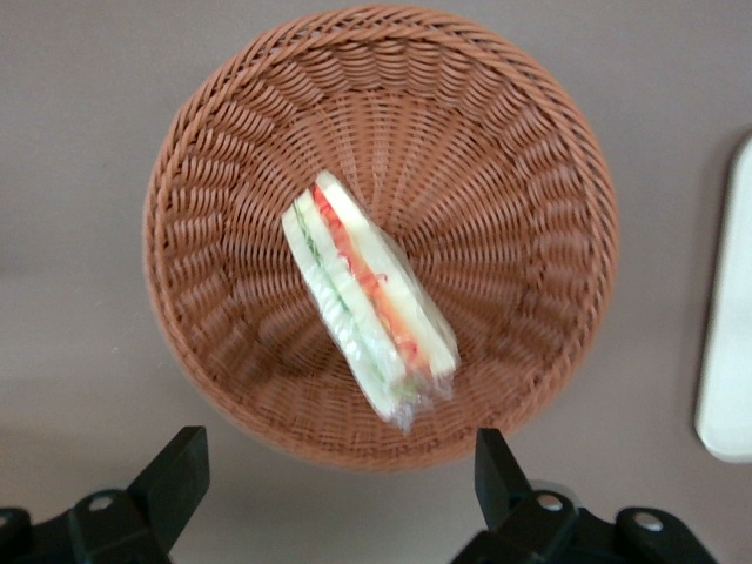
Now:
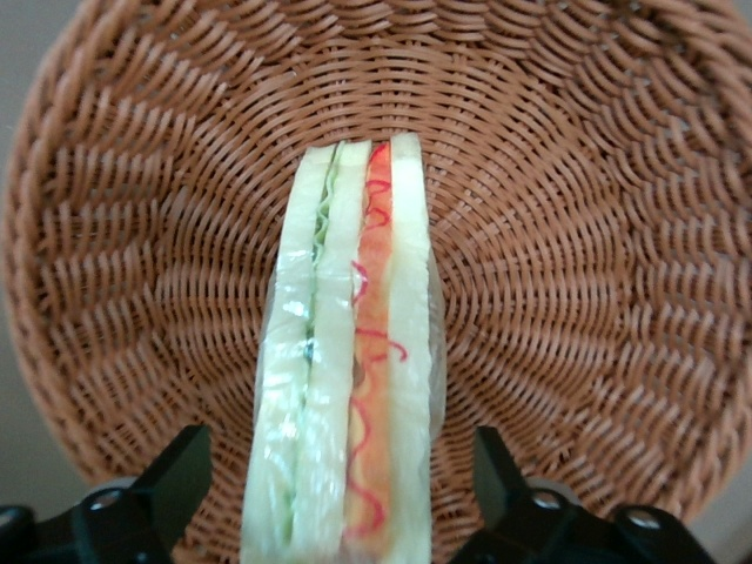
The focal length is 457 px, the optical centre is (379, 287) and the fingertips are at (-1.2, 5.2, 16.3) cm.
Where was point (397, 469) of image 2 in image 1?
[411, 326]
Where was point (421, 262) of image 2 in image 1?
[367, 231]
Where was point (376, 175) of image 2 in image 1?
[321, 204]
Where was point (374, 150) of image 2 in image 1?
[312, 192]
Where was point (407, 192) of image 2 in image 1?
[340, 202]
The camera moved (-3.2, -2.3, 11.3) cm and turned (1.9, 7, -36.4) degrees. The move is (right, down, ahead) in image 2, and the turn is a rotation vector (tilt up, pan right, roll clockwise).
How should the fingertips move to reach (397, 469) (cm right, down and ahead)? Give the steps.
Match in image 1: (411, 326)
Lens distortion: small
Without the rotation = (411, 326) rotated by (-1.9, -7, 36.4) degrees = (325, 335)
Parallax in y = 335 − 469 = -134 px
Pixels from centre = 335 − 287 = 48 px
Depth = (focal length × move down − pixels from centre × move ahead) ÷ parallax = (457 × (-2.3) − 48 × 11.3) ÷ (-134) = (-1051.1 − 542.4) ÷ (-134) = -1593.5 ÷ (-134) = 11.9 cm
Right of the camera = (x − centre x) × depth ÷ focal length = (397 − 379) × 11.9 ÷ 457 = 0.5 cm
Down from the camera = (y − centre y) × depth ÷ focal length = (469 − 287) × 11.9 ÷ 457 = 4.7 cm
From the fingertips = (right, down, depth) − fingertips = (0.5, 4.7, 11.9) − (-1.2, 5.2, 16.3) = (1.7, -0.5, -4.4) cm
If I closed now, would that point be between the fingertips? maybe
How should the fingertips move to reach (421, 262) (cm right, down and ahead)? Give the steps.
Match in image 1: (367, 231)
Lens distortion: small
Without the rotation = (367, 231) rotated by (-1.9, -7, 36.4) degrees = (346, 232)
Parallax in x = 346 − 421 = -75 px
Pixels from centre = 346 − 379 = -33 px
Depth = (focal length × move right − pixels from centre × move ahead) ÷ parallax = (457 × (-3.2) − (-33) × 11.3) ÷ (-75) = (-1462.4 − (-372.9)) ÷ (-75) = -1089.5 ÷ (-75) = 14.5 cm
Right of the camera = (x − centre x) × depth ÷ focal length = (421 − 379) × 14.5 ÷ 457 = 1.3 cm
Down from the camera = (y − centre y) × depth ÷ focal length = (262 − 287) × 14.5 ÷ 457 = -0.8 cm
From the fingertips = (right, down, depth) − fingertips = (1.3, -0.8, 14.5) − (-1.2, 5.2, 16.3) = (2.5, -6.0, -1.8) cm
If I closed now, would that point be between the fingertips? no
